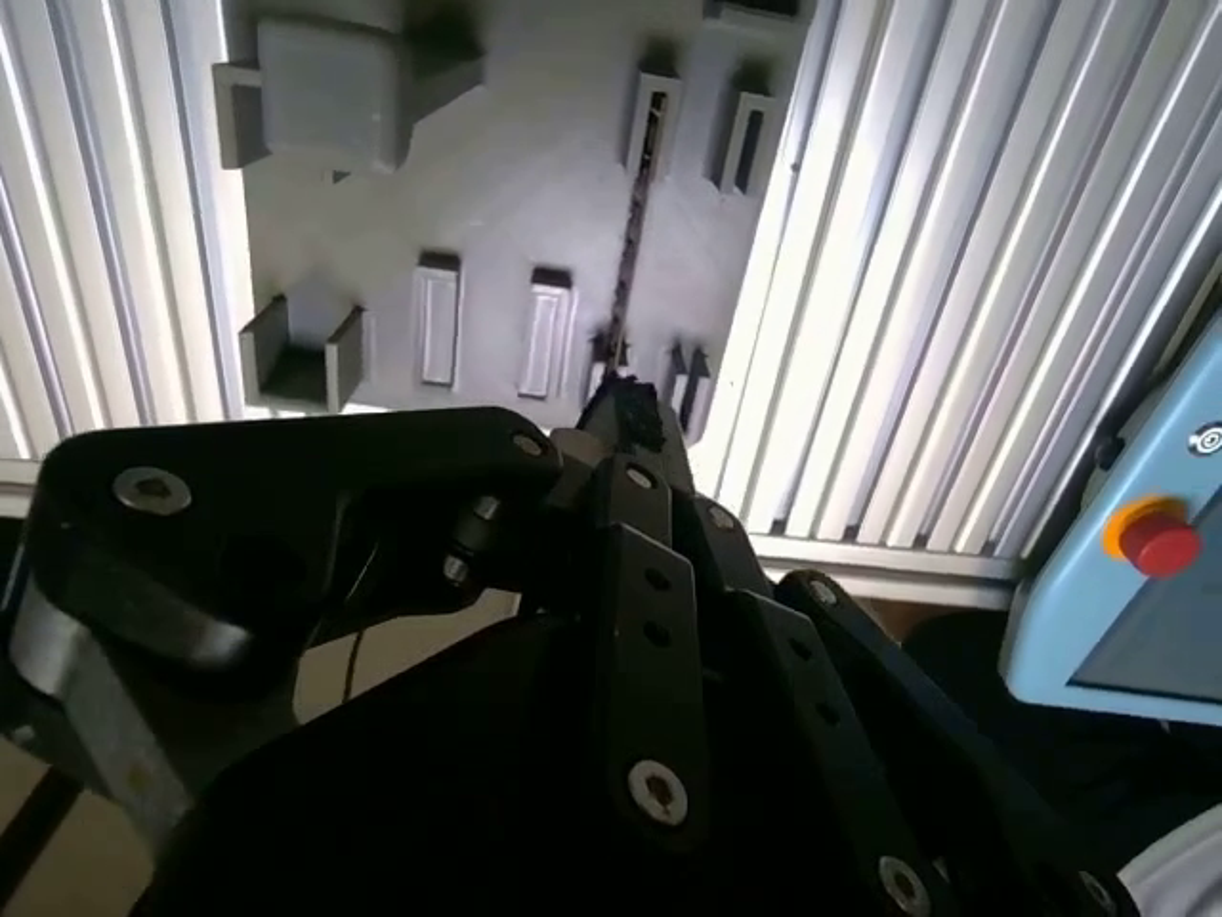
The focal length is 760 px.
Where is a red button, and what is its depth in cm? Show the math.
Position in the image: (1159, 543)
Edge pixels: (1136, 520), (1185, 568)
Apparent size = sqrt((1185 - 1136)**2 + (568 - 520)**2) = 69 px
Actual size ~ 3.0 cm
Depth = focal length * actual size / apparent size = 760 * 3.0 / 69 = 33.0 cm
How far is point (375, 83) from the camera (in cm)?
15.7
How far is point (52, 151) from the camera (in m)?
0.295
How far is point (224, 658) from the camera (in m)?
0.065
